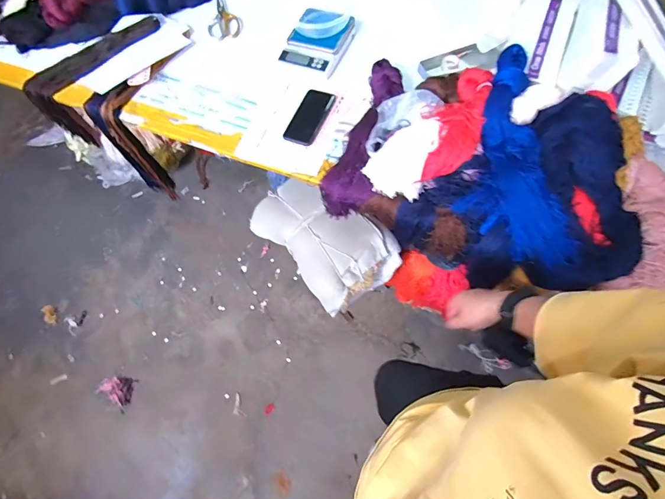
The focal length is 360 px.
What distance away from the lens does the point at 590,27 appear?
0.749 meters

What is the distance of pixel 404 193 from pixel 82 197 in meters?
1.648

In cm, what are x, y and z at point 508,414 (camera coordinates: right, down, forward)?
(11.8, 11.1, 24.7)

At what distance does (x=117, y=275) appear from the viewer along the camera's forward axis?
1486 millimetres

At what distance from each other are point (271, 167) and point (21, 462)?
1300mm

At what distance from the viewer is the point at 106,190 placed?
1.694 meters

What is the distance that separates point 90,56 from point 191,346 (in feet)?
3.321

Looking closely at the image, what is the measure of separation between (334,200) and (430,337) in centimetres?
75.7

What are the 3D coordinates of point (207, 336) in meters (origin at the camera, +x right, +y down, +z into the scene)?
(-0.481, 0.332, 1.379)

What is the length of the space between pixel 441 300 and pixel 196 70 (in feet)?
3.159

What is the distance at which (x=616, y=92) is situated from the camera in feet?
2.753

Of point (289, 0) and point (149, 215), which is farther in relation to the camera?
point (149, 215)

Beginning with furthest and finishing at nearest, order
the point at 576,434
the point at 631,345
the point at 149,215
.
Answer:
the point at 149,215 > the point at 631,345 > the point at 576,434

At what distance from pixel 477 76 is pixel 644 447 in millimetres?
785

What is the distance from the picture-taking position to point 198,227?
1.590 m

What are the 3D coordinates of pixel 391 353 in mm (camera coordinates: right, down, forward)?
(215, 382, 1337)

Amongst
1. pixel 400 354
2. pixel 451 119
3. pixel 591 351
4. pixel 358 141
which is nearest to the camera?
pixel 591 351

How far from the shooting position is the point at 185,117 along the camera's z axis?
36.93 inches

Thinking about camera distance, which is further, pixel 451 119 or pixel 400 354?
pixel 400 354

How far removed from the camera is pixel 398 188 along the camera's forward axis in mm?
751

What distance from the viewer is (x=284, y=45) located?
3.228ft

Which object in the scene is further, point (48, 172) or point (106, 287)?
point (48, 172)

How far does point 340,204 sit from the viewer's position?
2.722ft
